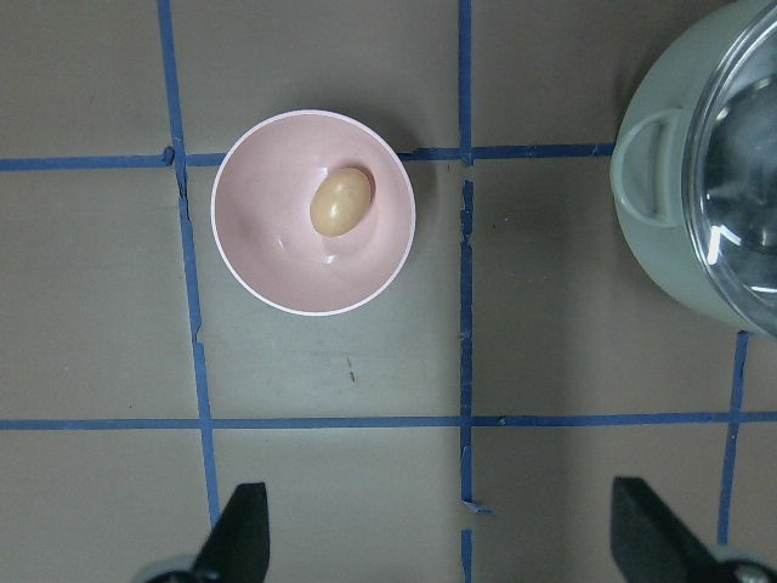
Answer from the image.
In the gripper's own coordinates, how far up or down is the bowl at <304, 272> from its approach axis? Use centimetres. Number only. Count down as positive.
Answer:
-4.2
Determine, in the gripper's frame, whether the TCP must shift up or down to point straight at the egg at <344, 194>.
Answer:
up
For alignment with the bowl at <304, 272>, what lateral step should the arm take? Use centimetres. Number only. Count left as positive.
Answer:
8.5
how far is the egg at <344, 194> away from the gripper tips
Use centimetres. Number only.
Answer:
30.8
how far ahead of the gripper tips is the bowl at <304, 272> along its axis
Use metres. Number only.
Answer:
0.309
